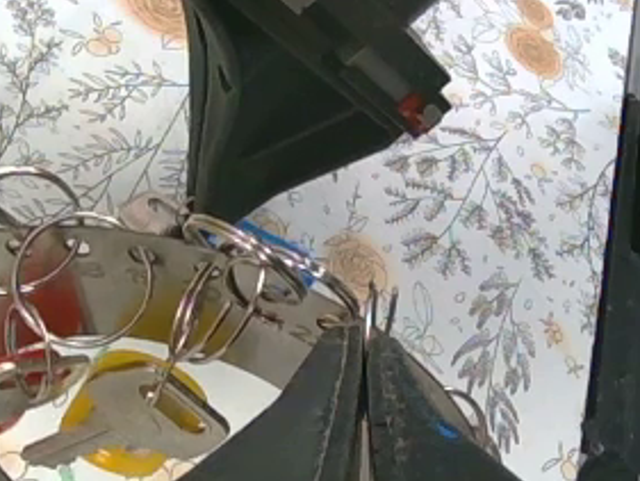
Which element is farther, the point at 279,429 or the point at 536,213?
the point at 536,213

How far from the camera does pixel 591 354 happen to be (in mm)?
388

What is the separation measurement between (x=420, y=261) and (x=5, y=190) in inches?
6.43

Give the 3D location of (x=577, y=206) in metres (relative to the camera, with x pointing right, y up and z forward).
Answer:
(0.130, 0.017, 0.444)

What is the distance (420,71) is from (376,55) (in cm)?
1.7

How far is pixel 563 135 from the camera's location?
473 millimetres

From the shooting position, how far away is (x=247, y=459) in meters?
0.091

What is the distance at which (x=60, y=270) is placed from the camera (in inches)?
6.18

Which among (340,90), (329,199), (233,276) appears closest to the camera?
(233,276)

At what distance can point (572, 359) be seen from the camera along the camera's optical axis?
1.251 ft

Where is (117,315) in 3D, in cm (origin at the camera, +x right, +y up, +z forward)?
(-3.5, -1.3, 15.7)

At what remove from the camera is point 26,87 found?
32.8 centimetres

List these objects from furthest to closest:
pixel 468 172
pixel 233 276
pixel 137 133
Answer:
pixel 468 172 → pixel 137 133 → pixel 233 276

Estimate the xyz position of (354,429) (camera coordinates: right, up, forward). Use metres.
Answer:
(0.004, -0.022, 0.103)

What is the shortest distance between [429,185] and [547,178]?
0.079m

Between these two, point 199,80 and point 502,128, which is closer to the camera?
point 199,80

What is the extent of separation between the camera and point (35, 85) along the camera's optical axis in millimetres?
331

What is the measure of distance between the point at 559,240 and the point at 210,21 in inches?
9.38

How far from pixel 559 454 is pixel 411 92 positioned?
0.166 m

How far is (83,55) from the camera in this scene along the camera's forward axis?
0.349 meters

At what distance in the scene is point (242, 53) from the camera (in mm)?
252

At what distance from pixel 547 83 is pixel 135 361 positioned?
15.34 inches

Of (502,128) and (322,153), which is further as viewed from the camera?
(502,128)
